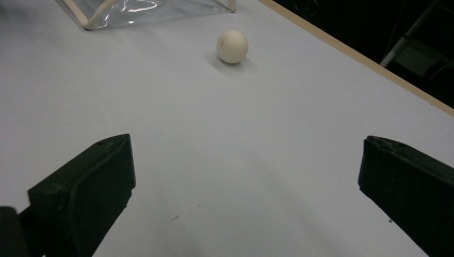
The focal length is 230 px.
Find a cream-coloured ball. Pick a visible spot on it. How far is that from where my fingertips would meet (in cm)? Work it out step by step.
Where the fingertips would meet: at (245, 141), depth ~ 11.2 cm
Cream-coloured ball: at (232, 46), depth ~ 27.3 cm
Forward = object depth - fingertip depth = 27.3 - 11.2 = 16.1 cm
Right of the fingertips ~ -0.1 cm
Down from the fingertips ~ -10.2 cm
Total distance = sqrt(forward**2 + right**2 + down**2) = sqrt(16.1**2 + (-0.1)**2 + (-10.2)**2) = 19.1 cm
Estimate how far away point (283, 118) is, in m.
0.250
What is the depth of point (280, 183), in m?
0.194
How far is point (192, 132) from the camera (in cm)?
21.2
